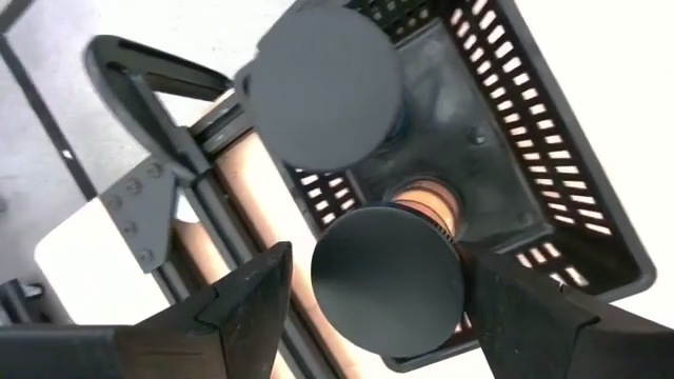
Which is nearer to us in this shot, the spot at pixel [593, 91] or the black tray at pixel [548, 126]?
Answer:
the black tray at pixel [548, 126]
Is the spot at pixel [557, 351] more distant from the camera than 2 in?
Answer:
yes
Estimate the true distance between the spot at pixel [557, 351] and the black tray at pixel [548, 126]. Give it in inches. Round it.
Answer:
about 4 in
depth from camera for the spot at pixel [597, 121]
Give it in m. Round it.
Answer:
about 0.17 m
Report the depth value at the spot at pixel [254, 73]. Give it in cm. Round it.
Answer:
about 10 cm
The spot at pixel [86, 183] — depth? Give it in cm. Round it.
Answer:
about 136 cm
